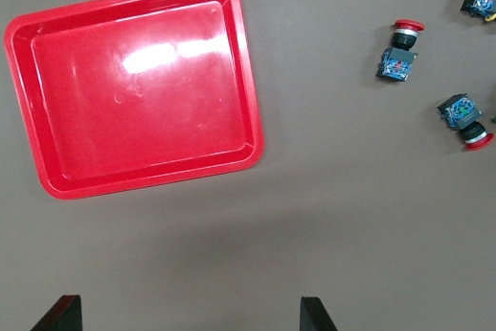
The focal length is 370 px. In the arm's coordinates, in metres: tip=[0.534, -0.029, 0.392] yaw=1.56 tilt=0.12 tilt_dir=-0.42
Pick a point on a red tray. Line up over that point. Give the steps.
Red tray: at (134, 85)
Going straight down, the gripper lands at: (220, 155)
Gap right in the picture ≈ -0.124 m
Gap up in the picture ≈ 0.104 m
Picture right, in the arm's axes = (cos(yaw), sin(yaw)) = (cos(1.56), sin(1.56)) = (0.011, 1.000)
Picture up, in the arm's axes = (-sin(yaw), cos(yaw)) = (-1.000, 0.011)
Move = gap right × picture right + gap up × picture up = -0.124 × (0.011, 1.000) + 0.104 × (-1.000, 0.011) = (-0.105, -0.123) m
Goal = tip + move = (0.534, -0.029) + (-0.105, -0.123) = (0.429, -0.152) m
Distance to move = √((-0.105)² + (-0.123)²) = 0.162 m
Lined up already (within 0.02 m)? 0.162 ≥ 0.02, so no
